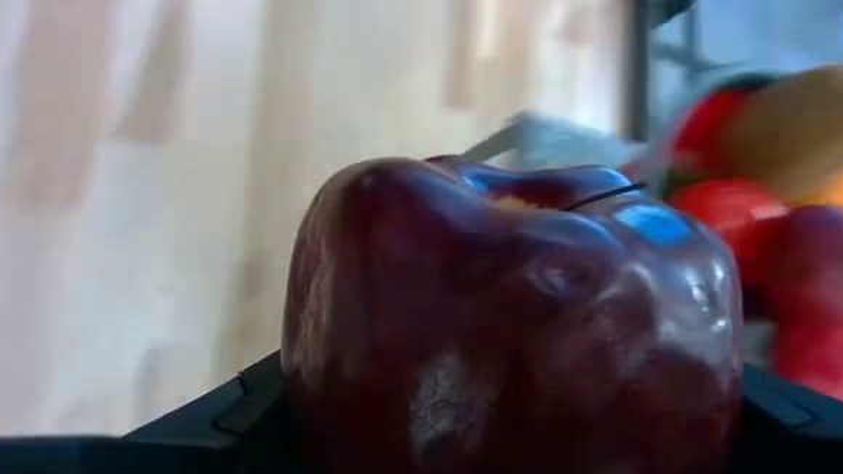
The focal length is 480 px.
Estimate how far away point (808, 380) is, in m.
0.19
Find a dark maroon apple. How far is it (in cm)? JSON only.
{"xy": [513, 327], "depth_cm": 5.8}
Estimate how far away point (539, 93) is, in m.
0.45
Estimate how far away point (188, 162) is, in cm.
31.9
